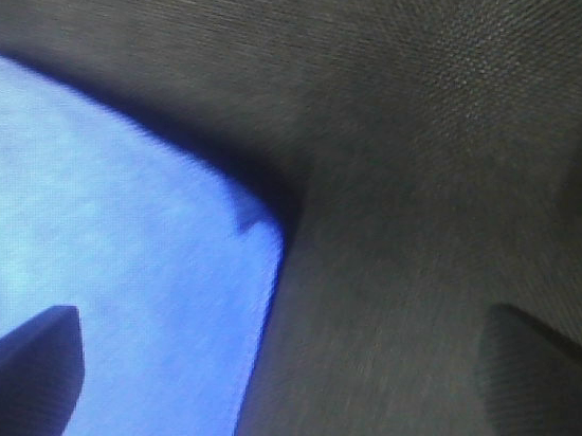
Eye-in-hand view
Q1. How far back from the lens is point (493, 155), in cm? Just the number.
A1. 15.1

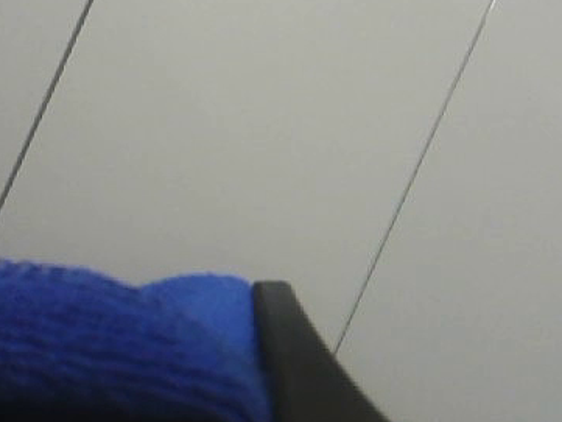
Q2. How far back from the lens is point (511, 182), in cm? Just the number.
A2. 61.3

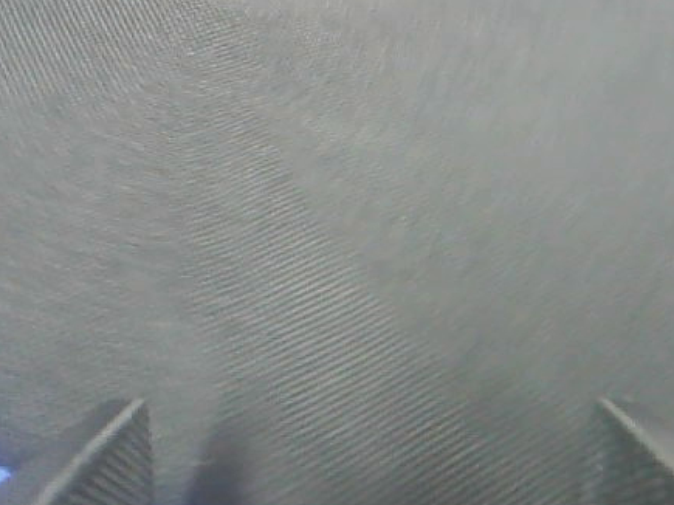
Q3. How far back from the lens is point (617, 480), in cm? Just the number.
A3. 10.7

